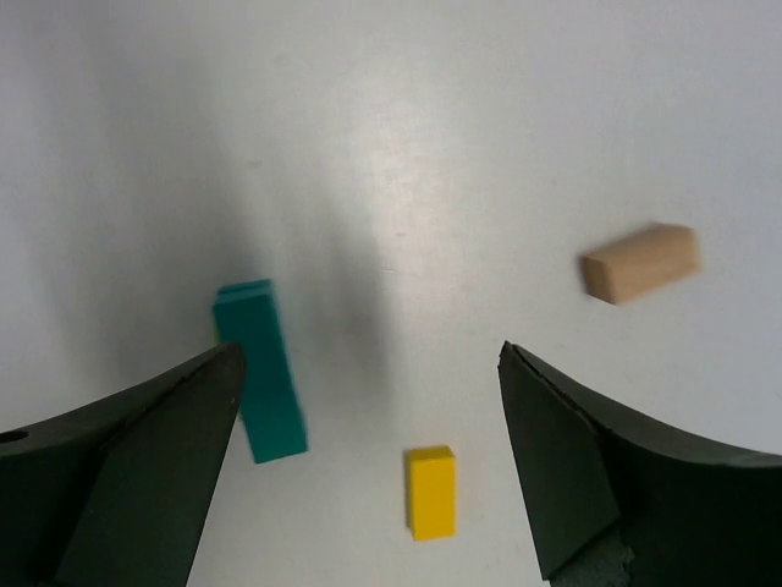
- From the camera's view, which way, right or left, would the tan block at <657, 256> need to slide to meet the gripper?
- left
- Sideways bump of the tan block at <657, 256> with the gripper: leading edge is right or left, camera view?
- right
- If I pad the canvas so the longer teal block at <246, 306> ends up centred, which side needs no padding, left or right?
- right
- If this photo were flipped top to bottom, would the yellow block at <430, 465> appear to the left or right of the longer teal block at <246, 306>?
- right
